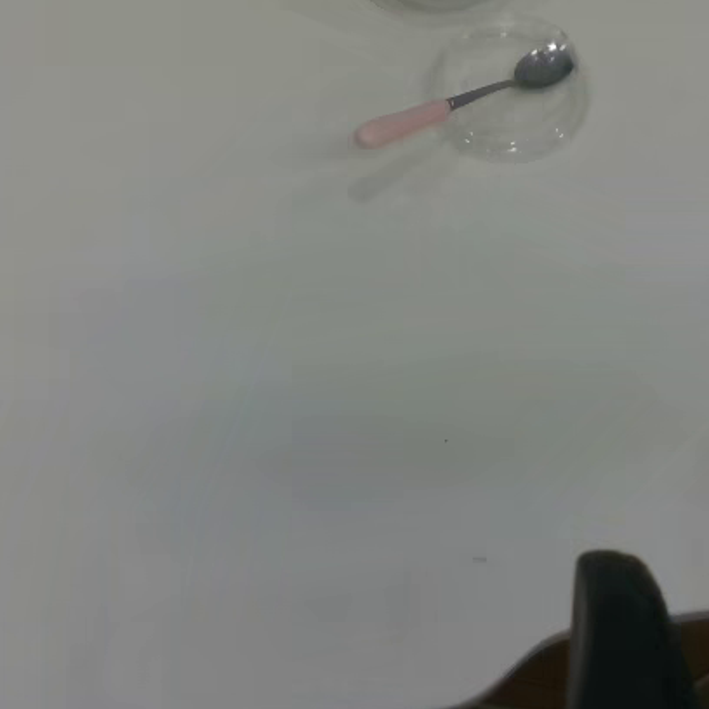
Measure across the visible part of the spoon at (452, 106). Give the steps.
True size ≈ 12.7 cm
Opposite edges: (361, 146), (570, 56)
Size in pixels = √((570 - 361)² + (146 - 56)²) = 228 px
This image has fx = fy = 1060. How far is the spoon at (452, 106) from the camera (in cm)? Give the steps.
Depth = focal length · true size / size in pixels = 1060 · 12.7 / 228 = 59.0 cm
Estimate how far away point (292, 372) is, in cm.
51.5
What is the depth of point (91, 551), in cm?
48.0
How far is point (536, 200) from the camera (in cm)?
55.3
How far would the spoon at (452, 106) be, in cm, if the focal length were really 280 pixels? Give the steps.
Depth = focal length · true size / size in pixels = 280 · 12.7 / 228 = 15.6 cm
